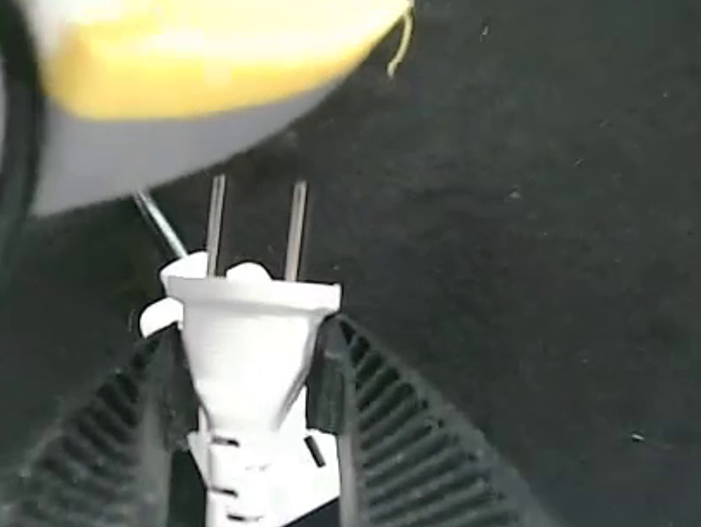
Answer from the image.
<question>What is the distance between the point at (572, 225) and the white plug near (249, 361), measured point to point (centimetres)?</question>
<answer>I get 10 centimetres.</answer>
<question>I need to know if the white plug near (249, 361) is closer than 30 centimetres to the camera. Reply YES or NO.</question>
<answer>YES</answer>
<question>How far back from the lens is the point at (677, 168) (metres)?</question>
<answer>The depth is 0.20 metres.</answer>
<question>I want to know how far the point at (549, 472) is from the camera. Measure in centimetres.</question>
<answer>The point at (549, 472) sits about 18 centimetres away.</answer>
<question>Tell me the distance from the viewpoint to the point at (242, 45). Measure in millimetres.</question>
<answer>Somewhere near 76 millimetres.</answer>
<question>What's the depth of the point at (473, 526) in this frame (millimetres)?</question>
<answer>About 89 millimetres.</answer>
